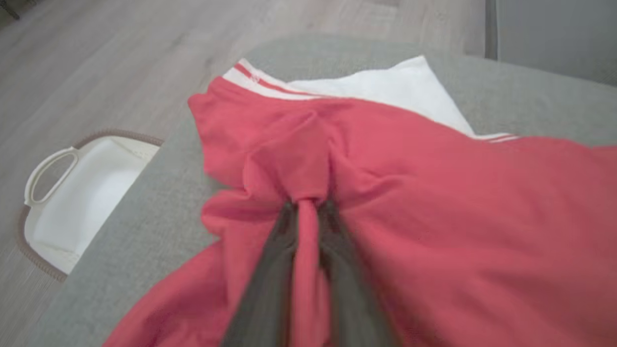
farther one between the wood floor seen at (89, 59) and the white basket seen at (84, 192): wood floor
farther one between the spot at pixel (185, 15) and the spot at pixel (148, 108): spot at pixel (185, 15)
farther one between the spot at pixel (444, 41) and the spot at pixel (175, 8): spot at pixel (175, 8)
